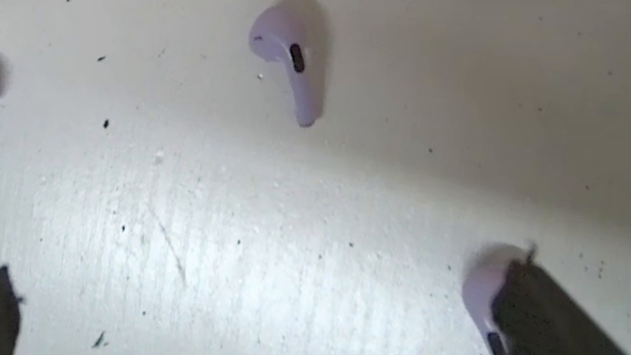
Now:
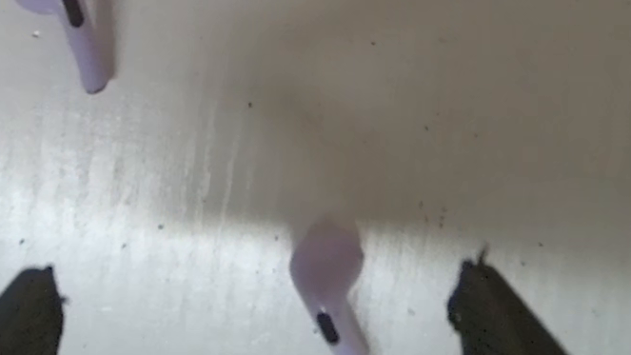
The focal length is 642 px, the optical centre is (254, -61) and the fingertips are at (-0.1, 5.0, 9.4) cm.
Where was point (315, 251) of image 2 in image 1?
[484, 281]
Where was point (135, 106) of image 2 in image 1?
[335, 140]
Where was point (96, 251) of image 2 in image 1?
[298, 258]
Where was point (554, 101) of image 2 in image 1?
out of view
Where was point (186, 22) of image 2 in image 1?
[380, 76]
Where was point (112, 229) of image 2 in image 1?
[311, 241]
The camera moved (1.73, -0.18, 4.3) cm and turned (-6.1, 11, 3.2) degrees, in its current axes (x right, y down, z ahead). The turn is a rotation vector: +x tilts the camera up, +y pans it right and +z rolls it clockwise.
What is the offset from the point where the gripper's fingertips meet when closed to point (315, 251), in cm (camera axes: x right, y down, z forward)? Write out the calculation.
In image 1: (484, 281)
Lens distortion: small
Corrected for the turn = (484, 281) rotated by (6.1, -11, -3.2) degrees = (360, 175)
Disparity in y = 175 - 251 = -76 px
Pixels from centre = 175 - (-61) = 236 px
Depth = (focal length * move down - pixels from centre * move ahead) / disparity = (642 * (-0.18) - 236 * 4.3) / (-76) = (-115.56 - 1014.8) / (-76) = -1130.36 / (-76) = 14.9 cm
Right of the camera: about 1.4 cm
Down from the camera: about 6.8 cm
Offset = (right, down, depth) - fingertips = (1.4, 6.8, 14.9) - (-0.1, 5.0, 9.4) = (1.5, 1.8, 5.5) cm
Between the fingers? no
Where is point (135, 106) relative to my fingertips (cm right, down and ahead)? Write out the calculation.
In image 1: (335, 140)
Lens distortion: small
Corrected for the turn = (335, 140) rotated by (6.1, -11, -3.2) degrees = (220, 65)
Disparity in x = 220 - 135 = 85 px
Pixels from centre = 220 - 254 = -34 px
Depth = (focal length * move right - pixels from centre * move ahead) / disparity = (642 * 1.73 - (-34) * 4.3) / 85 = (1110.66 - (-146.2)) / 85 = 1256.86 / 85 = 14.8 cm
Right of the camera: about -2.8 cm
Down from the camera: about 3.6 cm
Offset = (right, down, depth) - fingertips = (-2.8, 3.6, 14.8) - (-0.1, 5.0, 9.4) = (-2.7, -1.4, 5.4) cm
Between the fingers? no
